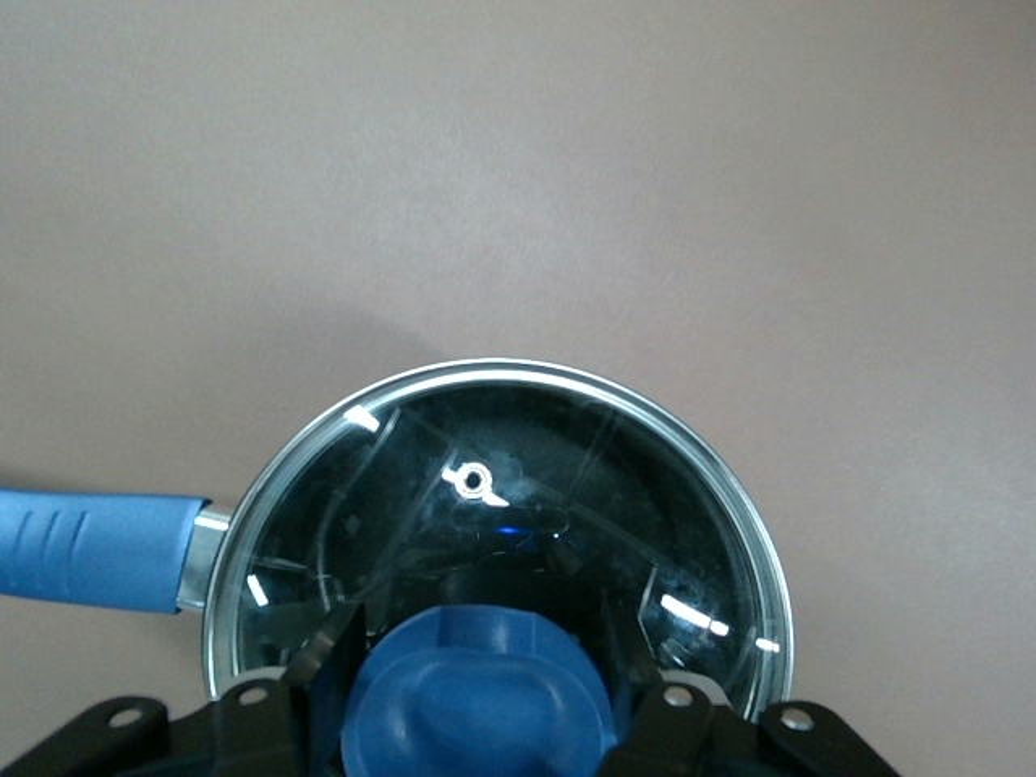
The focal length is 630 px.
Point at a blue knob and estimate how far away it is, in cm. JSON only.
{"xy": [481, 711], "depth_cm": 12.4}
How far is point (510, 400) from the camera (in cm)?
17.6
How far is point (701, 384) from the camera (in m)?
0.271
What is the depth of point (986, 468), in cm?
27.5
